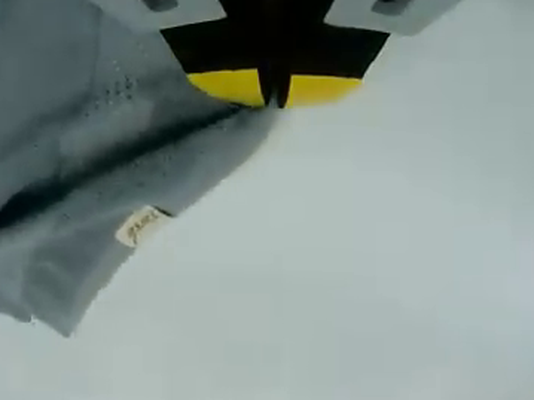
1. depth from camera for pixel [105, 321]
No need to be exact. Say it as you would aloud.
twenty-three centimetres
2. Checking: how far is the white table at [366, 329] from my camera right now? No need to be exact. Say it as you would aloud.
twenty centimetres
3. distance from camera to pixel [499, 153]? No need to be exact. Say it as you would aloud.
fourteen centimetres
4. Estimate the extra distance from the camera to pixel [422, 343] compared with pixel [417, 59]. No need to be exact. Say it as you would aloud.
eight centimetres
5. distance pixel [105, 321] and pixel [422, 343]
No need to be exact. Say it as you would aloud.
twenty-six centimetres
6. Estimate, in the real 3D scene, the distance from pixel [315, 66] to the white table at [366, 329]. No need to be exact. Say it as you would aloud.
eighteen centimetres
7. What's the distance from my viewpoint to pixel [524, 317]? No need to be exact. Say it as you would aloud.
eighteen centimetres
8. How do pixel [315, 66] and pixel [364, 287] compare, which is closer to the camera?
pixel [315, 66]
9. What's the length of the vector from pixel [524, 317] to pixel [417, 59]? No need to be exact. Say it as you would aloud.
twenty-two centimetres
